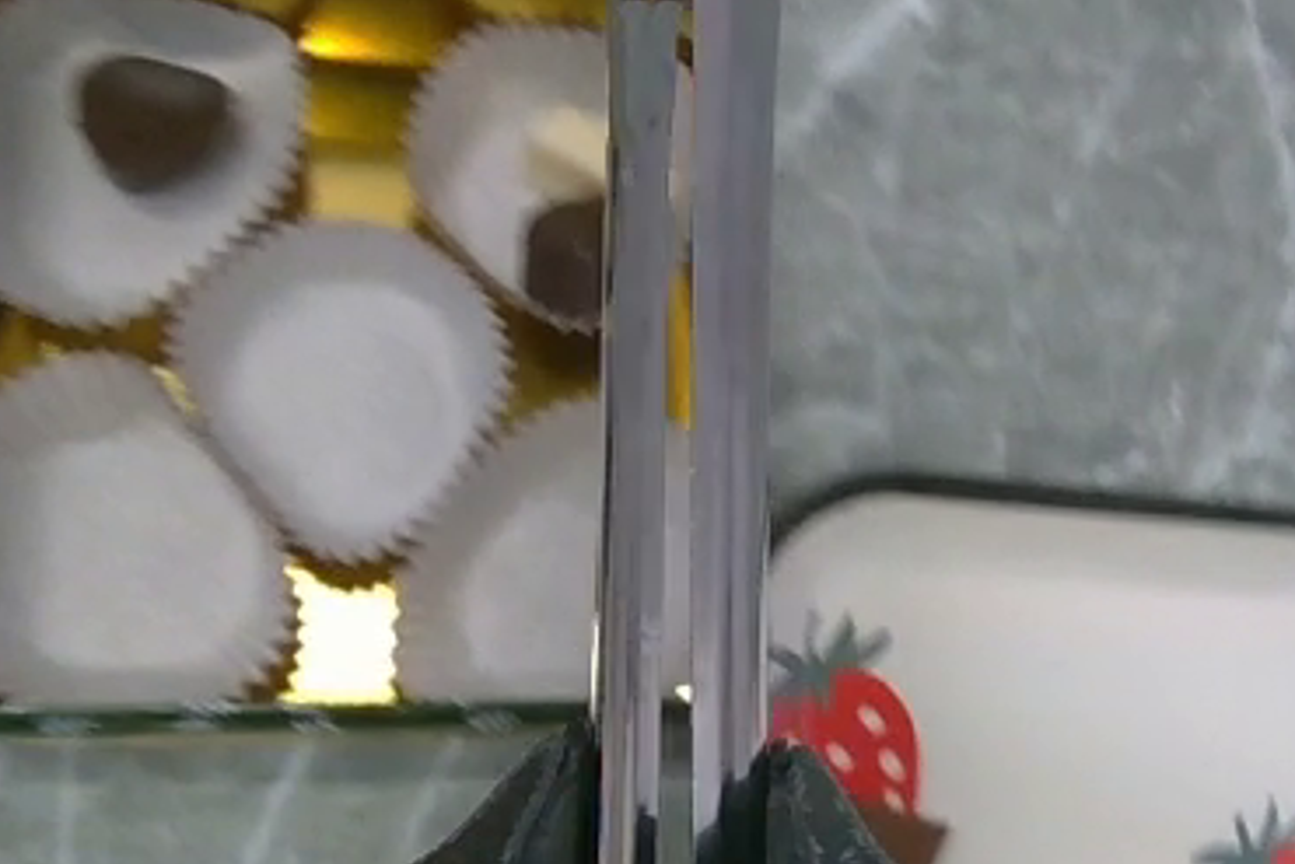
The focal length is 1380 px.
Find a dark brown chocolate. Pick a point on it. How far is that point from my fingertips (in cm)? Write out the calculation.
Where the fingertips would meet: at (686, 770), depth ≈ 14.9 cm
Dark brown chocolate: at (159, 117), depth ≈ 31.0 cm
Forward = object depth − fingertip depth = 31.0 − 14.9 = 16.1 cm
Right of the fingertips ≈ -12.6 cm
Down from the fingertips ≈ -12.9 cm
Total distance = √(forward² + right² + down²) = √(16.1² + (-12.6)² + (-12.9)²) = 24.2 cm
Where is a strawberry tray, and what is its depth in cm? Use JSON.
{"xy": [1254, 774], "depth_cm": 37.0}
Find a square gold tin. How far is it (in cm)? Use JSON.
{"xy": [369, 12], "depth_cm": 32.0}
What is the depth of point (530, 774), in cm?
12.8
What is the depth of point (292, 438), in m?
0.311
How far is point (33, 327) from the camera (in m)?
0.294
